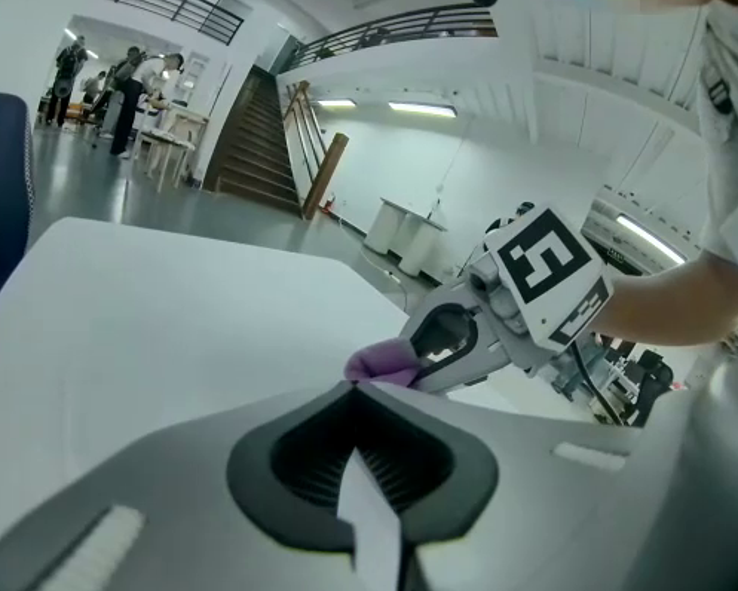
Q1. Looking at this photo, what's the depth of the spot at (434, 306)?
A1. Depth: 0.22 metres.

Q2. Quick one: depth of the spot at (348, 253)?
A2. I'd estimate 2.45 metres.

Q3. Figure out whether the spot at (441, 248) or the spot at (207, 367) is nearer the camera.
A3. The spot at (207, 367) sits closer.

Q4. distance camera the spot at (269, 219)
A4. Somewhere near 2.11 metres.

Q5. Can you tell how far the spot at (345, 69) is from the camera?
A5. It's about 2.66 metres away.

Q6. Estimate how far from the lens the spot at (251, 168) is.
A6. About 2.53 metres.

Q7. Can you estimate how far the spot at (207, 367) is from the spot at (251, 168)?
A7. I'd say 3.30 metres.

